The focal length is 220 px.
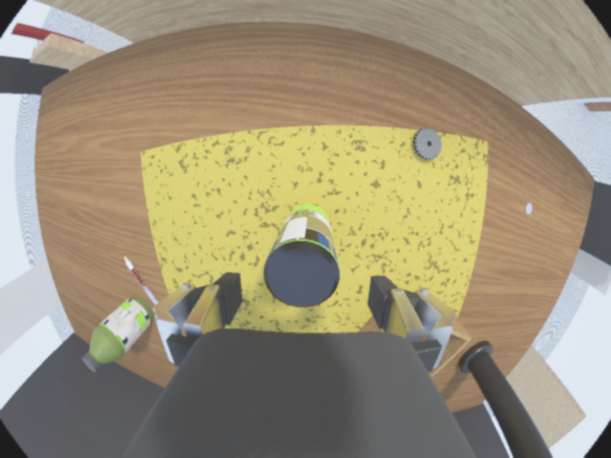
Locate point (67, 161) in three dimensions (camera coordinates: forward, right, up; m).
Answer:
(0.256, -0.492, 0.139)

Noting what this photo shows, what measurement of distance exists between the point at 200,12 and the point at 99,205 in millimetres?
602

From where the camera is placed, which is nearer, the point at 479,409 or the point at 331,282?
the point at 331,282

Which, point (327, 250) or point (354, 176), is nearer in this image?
point (327, 250)

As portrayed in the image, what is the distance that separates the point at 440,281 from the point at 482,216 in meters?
0.118

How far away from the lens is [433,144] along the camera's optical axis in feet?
0.746

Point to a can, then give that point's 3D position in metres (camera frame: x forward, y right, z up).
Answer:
(303, 260), at (0.142, -0.002, -0.020)

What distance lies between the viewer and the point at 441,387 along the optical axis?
38.2cm

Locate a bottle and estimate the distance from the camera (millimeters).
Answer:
(118, 332), 245 millimeters

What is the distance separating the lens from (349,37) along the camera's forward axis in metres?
0.202

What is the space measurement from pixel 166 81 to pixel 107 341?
397 mm

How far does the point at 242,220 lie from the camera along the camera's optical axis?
27.7 centimetres

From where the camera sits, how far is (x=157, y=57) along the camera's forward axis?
0.685ft

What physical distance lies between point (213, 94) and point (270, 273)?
23.5cm

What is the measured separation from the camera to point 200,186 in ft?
0.870

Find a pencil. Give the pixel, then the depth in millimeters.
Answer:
(140, 281), 310 millimeters

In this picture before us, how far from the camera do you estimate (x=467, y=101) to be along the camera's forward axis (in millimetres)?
214

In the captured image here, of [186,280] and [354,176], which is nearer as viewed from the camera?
[354,176]

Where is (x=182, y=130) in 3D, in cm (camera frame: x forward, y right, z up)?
(24.4, -16.1, 13.0)

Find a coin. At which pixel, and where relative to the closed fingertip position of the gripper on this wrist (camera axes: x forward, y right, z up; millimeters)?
(528, 208), offset (114, 384, 73)

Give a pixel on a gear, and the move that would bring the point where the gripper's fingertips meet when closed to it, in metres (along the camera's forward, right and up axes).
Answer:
(431, 145), offset (0.095, 0.153, 0.139)

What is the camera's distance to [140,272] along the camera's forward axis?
31.2 centimetres
